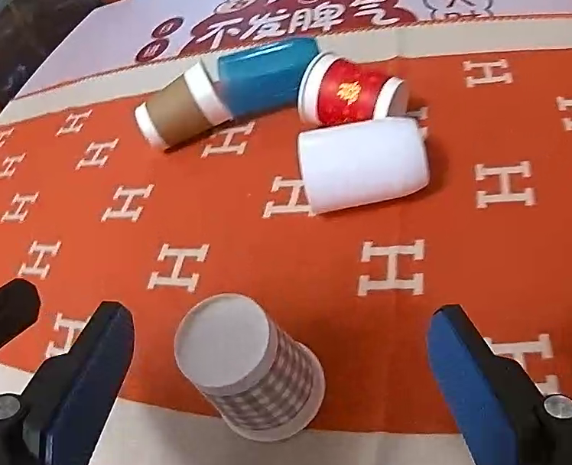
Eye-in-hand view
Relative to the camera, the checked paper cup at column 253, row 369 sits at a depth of 23 centimeters.
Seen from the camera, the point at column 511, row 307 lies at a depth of 29 centimeters.
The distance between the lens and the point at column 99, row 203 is 48 centimeters.
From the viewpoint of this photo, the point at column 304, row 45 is 45 centimeters away.
